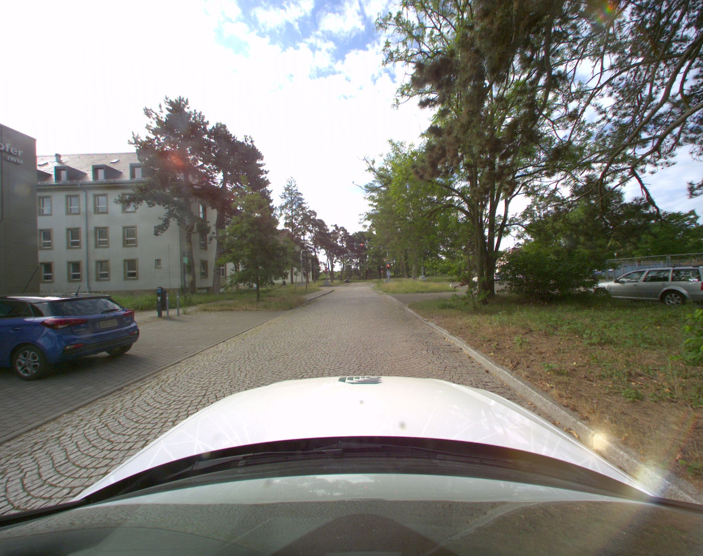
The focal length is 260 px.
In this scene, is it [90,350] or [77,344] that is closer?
[77,344]

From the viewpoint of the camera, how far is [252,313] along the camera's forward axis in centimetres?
1349

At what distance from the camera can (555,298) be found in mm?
10602

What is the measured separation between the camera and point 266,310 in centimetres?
1436

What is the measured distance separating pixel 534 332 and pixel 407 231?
353 inches

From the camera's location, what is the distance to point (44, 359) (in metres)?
4.65

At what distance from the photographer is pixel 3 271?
13845 mm

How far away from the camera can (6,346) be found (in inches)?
185

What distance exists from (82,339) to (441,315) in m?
9.06

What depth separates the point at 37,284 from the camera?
604 inches

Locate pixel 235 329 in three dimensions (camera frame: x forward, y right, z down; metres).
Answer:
(9.16, -4.21, 1.82)

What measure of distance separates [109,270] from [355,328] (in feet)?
106

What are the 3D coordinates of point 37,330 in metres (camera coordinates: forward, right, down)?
(4.71, -5.71, 0.95)

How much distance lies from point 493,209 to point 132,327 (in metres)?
13.5

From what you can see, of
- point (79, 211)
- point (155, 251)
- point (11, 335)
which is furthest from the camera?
point (79, 211)

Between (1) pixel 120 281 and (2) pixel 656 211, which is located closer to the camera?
(2) pixel 656 211

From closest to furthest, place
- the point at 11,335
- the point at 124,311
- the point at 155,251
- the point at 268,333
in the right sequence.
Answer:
the point at 11,335 → the point at 124,311 → the point at 268,333 → the point at 155,251

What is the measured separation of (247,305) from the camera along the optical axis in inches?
580

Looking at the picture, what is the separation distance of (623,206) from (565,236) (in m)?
1.58

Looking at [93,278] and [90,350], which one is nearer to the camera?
[90,350]

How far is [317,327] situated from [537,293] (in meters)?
9.11

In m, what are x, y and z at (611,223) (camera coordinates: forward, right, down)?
(8.77, 8.51, -1.75)

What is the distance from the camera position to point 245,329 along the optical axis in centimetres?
913
